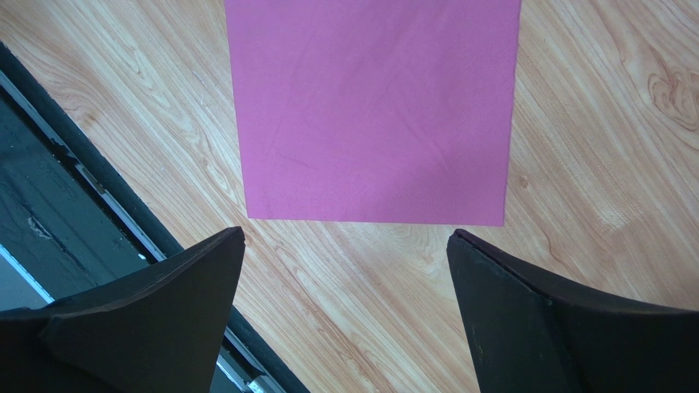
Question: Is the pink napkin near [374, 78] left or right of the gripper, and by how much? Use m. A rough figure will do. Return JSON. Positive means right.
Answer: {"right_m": 0.02}

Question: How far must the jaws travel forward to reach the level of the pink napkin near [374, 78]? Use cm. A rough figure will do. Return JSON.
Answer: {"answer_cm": 14}

